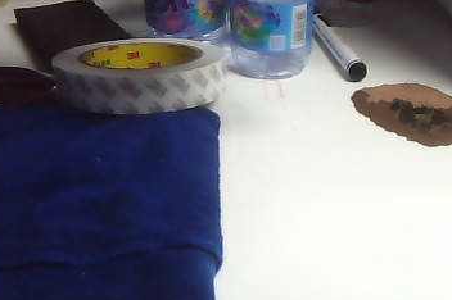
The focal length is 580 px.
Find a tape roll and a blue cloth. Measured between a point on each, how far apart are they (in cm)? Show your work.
Tape roll: at (140, 75), depth ≈ 35.8 cm
Blue cloth: at (52, 233), depth ≈ 28.0 cm
Offset across the image ≈ 9.6 cm
Depth offset = 35.8 - 28.0 = 7.8 cm
Straight-line distance = sqrt(offset across the image^2 + depth offset^2) = sqrt(9.6^2 + 7.8^2) = 12.4 cm
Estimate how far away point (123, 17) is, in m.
0.53
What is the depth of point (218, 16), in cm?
46.2
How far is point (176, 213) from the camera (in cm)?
29.6
